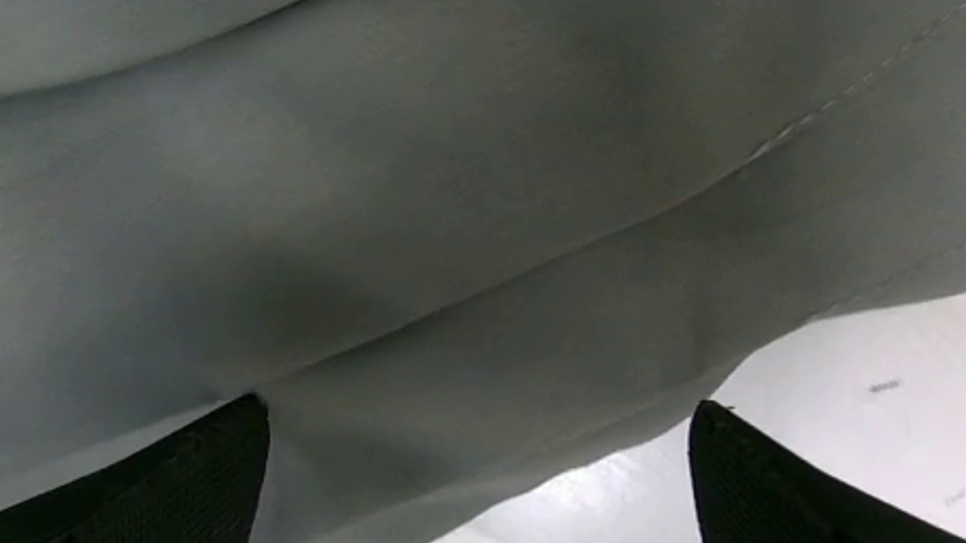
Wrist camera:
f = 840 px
Operator: What is the forward (approach-axis) distance from the jaw tips to the grey fabric at pixel <798, 64>?
Robot: around 4.6 centimeters
Operator: Which way is the grey fabric at pixel <798, 64> from the gripper, left or right?
Robot: right
